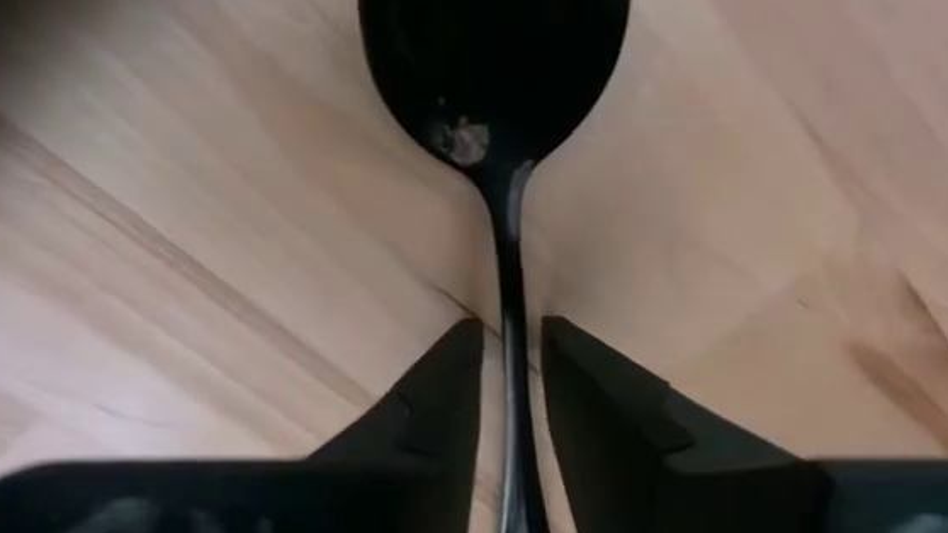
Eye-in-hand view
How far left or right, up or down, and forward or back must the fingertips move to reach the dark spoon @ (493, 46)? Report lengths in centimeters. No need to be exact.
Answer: left by 1 / up by 5 / back by 0
